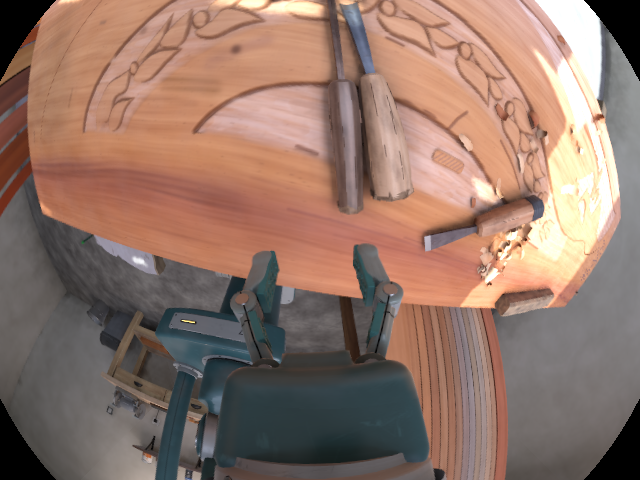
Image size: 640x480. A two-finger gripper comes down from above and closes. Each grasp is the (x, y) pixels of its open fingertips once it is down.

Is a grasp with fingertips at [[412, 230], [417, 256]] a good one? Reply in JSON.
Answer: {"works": false, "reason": "misses"}

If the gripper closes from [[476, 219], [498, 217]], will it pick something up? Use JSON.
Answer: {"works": false, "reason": "too_narrow"}

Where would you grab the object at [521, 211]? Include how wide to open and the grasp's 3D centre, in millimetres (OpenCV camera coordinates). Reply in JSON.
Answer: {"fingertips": [[481, 240], [495, 193]], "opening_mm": 74, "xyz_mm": [233, -30, 232]}

